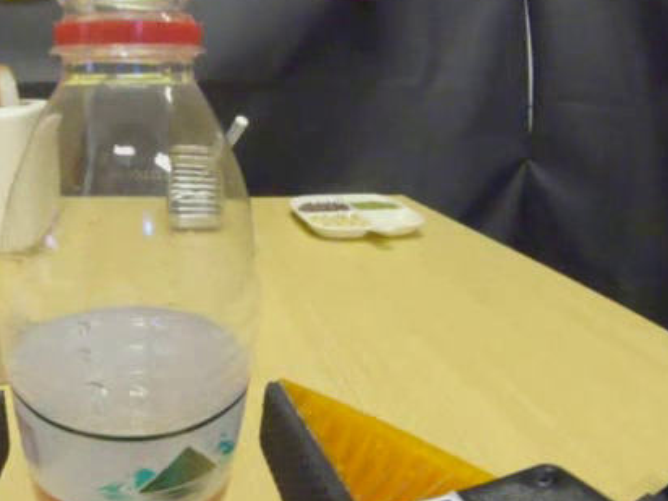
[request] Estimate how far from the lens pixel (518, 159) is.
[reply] Roughly 105 centimeters
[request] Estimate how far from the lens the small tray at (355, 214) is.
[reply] Roughly 57 centimeters
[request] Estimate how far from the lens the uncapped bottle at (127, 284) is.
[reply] Roughly 10 centimeters
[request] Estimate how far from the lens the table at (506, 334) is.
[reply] Roughly 39 centimeters
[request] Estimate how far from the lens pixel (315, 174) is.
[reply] Roughly 90 centimeters
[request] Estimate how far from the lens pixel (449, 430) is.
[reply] Roughly 29 centimeters
